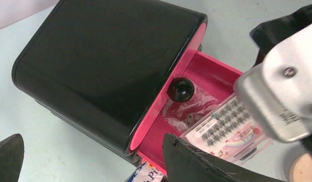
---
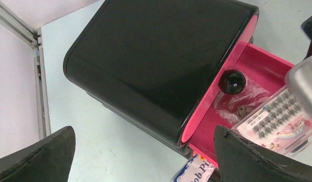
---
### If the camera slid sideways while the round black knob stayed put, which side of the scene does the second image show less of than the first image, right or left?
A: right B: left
A

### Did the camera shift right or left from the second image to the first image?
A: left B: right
B

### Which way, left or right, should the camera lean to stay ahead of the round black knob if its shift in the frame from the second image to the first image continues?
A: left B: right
A

